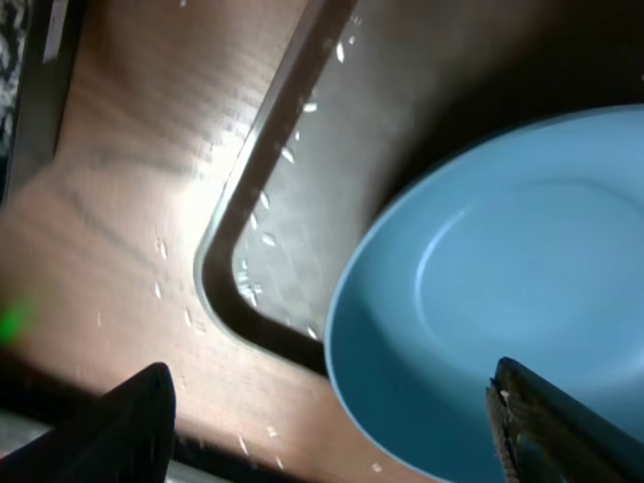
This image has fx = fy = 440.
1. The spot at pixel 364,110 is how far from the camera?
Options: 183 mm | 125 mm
183 mm
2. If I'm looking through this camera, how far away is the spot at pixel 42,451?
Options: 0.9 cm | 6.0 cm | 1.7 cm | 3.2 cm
6.0 cm
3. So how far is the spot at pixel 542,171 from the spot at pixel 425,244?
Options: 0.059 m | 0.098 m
0.059 m
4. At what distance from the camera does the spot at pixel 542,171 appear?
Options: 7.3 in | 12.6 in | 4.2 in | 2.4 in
7.3 in
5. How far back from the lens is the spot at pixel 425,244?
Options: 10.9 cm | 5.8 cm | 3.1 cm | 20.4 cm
20.4 cm
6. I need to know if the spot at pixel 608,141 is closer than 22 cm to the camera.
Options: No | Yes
Yes
